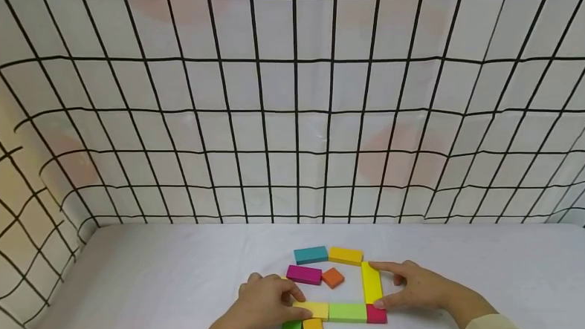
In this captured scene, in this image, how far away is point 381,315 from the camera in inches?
21.50

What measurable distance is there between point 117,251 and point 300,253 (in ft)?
1.14

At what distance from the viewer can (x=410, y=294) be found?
522 mm

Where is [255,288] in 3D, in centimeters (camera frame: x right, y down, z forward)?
(-5.4, 20.1, 50.8)

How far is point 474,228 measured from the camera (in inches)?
27.47

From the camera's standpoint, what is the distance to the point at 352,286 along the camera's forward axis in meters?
0.59

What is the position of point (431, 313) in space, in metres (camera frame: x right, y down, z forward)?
(0.226, 0.269, 0.554)

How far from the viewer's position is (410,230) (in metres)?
0.70

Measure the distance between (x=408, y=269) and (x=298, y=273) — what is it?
186 mm

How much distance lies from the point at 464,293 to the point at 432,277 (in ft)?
0.18

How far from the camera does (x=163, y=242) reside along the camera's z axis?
695 mm

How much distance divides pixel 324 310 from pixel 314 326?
1.33 inches

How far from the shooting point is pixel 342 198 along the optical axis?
686mm

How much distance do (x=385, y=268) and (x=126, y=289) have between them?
446mm

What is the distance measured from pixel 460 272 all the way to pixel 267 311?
349mm

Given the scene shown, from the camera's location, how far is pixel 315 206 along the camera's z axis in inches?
27.29

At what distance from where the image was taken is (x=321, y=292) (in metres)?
0.58

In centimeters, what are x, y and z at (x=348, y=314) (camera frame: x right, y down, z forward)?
(9.0, 26.7, 55.1)
